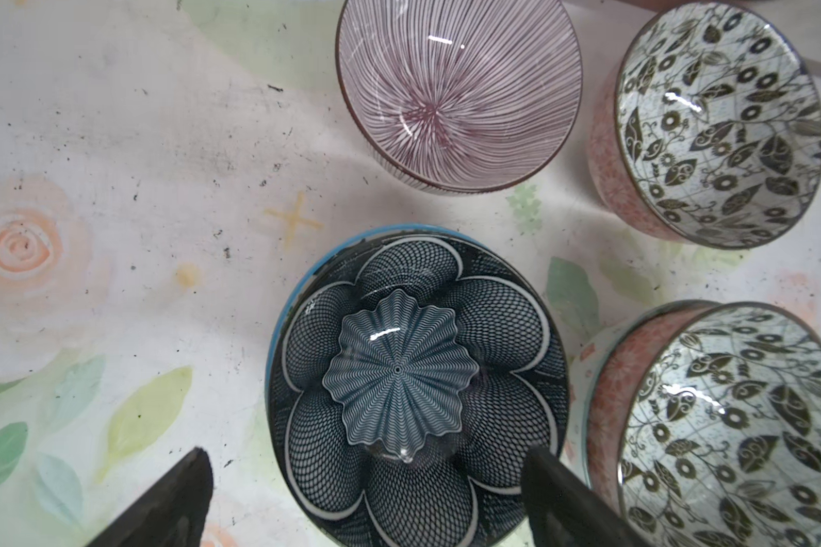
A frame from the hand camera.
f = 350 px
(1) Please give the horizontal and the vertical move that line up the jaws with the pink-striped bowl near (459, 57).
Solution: I'd say 0.053 meters right and 0.101 meters up.
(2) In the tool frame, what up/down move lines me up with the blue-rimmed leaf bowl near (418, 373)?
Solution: Go 0.032 meters down.
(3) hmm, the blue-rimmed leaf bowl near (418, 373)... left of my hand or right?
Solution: Confirmed: right.
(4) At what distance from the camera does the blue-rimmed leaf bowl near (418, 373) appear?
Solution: I'd estimate 0.174 meters.
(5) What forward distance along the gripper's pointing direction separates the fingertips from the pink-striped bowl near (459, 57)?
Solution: Approximately 0.161 meters.
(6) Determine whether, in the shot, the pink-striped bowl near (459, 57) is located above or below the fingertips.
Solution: The pink-striped bowl near (459, 57) appears above the fingertips in the shot.
